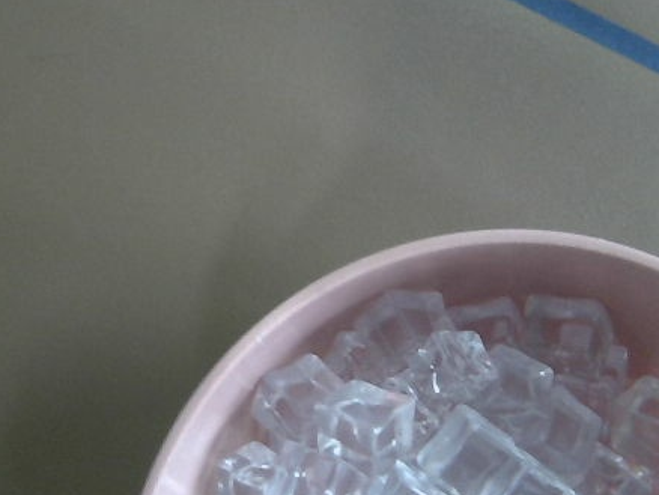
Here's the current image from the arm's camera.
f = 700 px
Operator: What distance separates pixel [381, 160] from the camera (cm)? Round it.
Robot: It's about 28cm away.
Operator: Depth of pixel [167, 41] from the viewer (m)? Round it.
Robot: It's about 0.28m away.
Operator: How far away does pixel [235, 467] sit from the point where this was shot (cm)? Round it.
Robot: Close to 22cm.
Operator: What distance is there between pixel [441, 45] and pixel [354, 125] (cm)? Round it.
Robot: That's roughly 5cm.
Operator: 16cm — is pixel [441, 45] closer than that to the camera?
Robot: No
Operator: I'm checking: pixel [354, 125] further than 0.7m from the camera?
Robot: No
